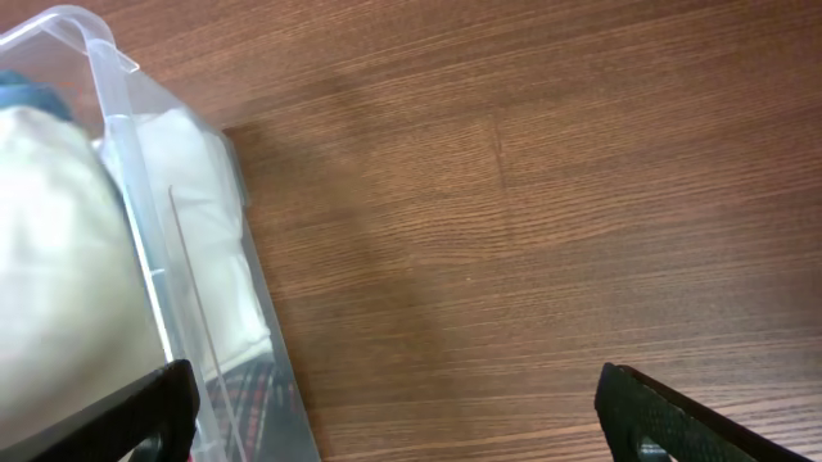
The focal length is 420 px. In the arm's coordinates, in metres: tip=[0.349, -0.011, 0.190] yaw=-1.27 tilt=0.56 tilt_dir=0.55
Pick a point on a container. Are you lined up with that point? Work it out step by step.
Container: at (58, 49)
Spot straight below the gripper: (453, 312)
Gap right in the picture ≈ -0.206 m
Gap up in the picture ≈ 0.147 m
Picture right, in the arm's axes = (cos(yaw), sin(yaw)) = (cos(-1.27), sin(-1.27)) = (0.296, -0.955)
Picture up, in the arm's axes = (-sin(yaw), cos(yaw)) = (0.955, 0.296)
Move = gap right * picture right + gap up * picture up = -0.206 * (0.296, -0.955) + 0.147 * (0.955, 0.296) = (0.079, 0.240) m
Goal = tip + move = (0.349, -0.011) + (0.079, 0.240) = (0.428, 0.229) m
Distance to move = sqrt(0.079^2 + 0.240^2) = 0.253 m
Lined up (within 0.02 m)? 0.253 >= 0.02, so no
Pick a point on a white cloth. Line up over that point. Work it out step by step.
White cloth: at (81, 348)
Spot straight below the gripper: (453, 312)
Gap right in the picture ≈ -0.162 m
Gap up in the picture ≈ -0.008 m
Picture right, in the arm's axes = (cos(yaw), sin(yaw)) = (cos(-1.27), sin(-1.27)) = (0.296, -0.955)
Picture up, in the arm's axes = (-sin(yaw), cos(yaw)) = (0.955, 0.296)
Move = gap right * picture right + gap up * picture up = -0.162 * (0.296, -0.955) + (-0.008) * (0.955, 0.296) = (-0.056, 0.152) m
Goal = tip + move = (0.349, -0.011) + (-0.056, 0.152) = (0.293, 0.141) m
Distance to move = sqrt((-0.056)^2 + 0.152^2) = 0.162 m
Lined up to begin with (within 0.02 m)? 0.162 >= 0.02, so no
